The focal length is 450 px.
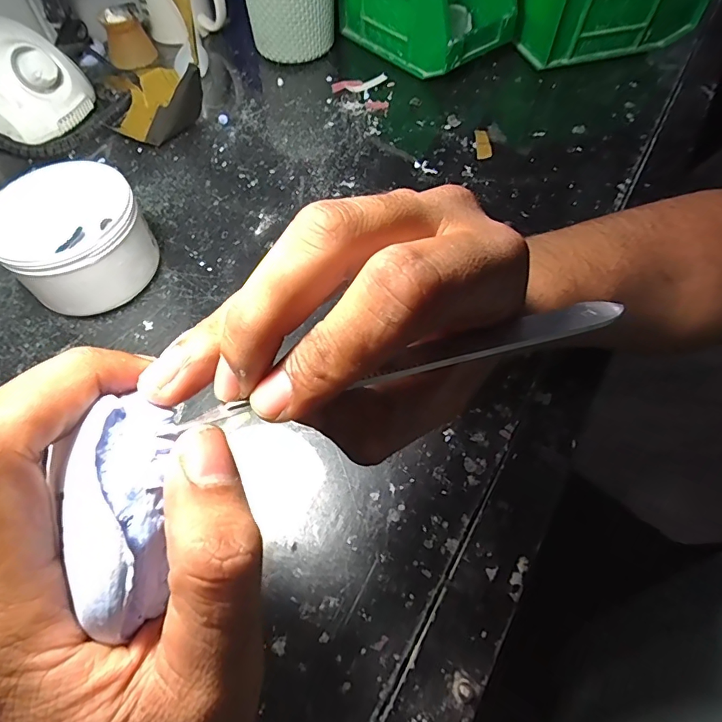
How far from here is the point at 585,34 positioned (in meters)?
0.436

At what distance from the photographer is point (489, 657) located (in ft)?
0.715

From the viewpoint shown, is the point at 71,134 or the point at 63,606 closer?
the point at 63,606

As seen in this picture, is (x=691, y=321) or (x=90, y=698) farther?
(x=691, y=321)

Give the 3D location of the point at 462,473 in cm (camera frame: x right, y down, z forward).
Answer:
(5.6, 6.2, 25.9)

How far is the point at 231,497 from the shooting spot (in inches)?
4.21

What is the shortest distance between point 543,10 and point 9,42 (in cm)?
49.3

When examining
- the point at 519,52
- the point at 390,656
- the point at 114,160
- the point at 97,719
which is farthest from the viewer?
the point at 519,52

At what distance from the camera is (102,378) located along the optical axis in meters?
0.112

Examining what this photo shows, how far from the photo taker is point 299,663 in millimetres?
214

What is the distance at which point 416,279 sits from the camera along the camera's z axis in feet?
0.315

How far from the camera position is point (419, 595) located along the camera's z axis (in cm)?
23.0

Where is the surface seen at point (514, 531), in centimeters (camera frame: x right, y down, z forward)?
(7.9, 8.7, 24.4)

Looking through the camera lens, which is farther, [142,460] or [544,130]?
[544,130]

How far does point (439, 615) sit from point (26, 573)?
7.30 inches

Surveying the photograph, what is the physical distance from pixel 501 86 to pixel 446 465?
0.399 m

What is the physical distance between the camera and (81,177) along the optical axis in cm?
28.6

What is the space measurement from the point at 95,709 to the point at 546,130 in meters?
0.471

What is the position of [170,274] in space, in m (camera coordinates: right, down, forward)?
(-0.144, -0.066, 0.328)

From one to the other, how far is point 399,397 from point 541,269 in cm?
12.1

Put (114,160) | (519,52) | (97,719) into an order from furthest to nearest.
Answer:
(519,52), (114,160), (97,719)

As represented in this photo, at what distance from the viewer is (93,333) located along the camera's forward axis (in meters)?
0.303

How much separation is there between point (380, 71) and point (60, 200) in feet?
1.131
